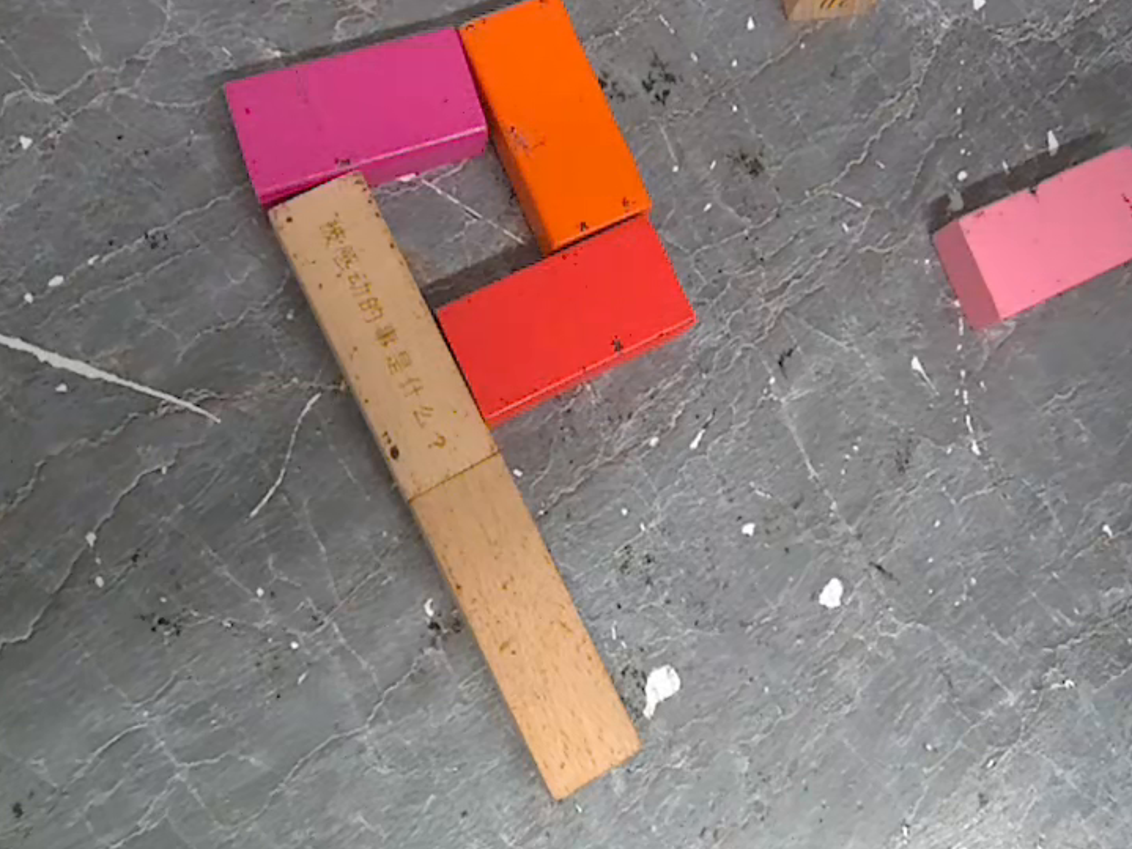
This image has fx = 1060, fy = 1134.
In the real world, the longest dimension of the magenta block at (381, 109) is about 0.059 m.
A grasp on the orange block at (570, 167) requires a jaw opening of about 0.031 m.
The overall length of the orange block at (570, 167) works out to 0.059 m.
